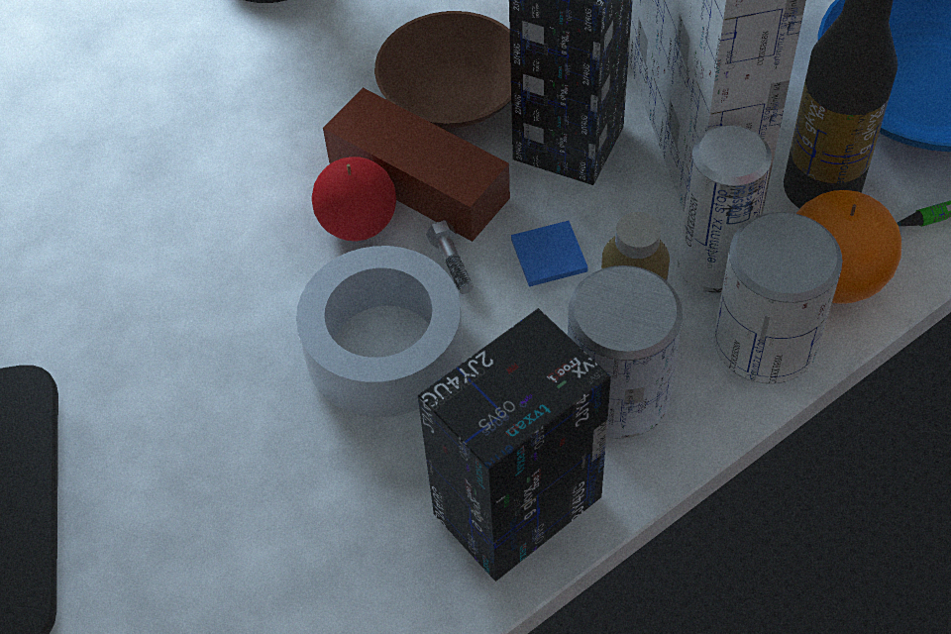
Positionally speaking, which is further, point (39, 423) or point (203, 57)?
point (203, 57)

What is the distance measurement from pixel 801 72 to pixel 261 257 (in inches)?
18.40

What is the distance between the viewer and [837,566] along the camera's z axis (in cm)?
181.2

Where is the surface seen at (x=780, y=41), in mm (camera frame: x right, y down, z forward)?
(198, -180, 947)

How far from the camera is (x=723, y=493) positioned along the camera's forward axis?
187.4cm

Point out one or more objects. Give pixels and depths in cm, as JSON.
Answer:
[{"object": "bolt", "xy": [450, 254], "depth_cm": 108.8}, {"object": "bowl", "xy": [447, 67], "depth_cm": 120.9}]

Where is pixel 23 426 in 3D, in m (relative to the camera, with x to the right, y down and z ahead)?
(-0.318, 0.077, 1.024)

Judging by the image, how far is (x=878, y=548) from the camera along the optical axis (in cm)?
182.4

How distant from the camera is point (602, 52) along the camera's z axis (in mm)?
1024

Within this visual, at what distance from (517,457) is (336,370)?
7.85 inches

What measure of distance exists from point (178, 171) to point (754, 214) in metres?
0.460

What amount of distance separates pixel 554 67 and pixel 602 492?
0.306m

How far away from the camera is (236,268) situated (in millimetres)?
1106

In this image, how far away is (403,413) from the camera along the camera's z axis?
40.49 inches

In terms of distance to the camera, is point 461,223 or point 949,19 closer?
point 461,223

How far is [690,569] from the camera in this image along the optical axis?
181.7 centimetres

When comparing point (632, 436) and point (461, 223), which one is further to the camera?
point (461, 223)

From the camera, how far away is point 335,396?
102.4cm
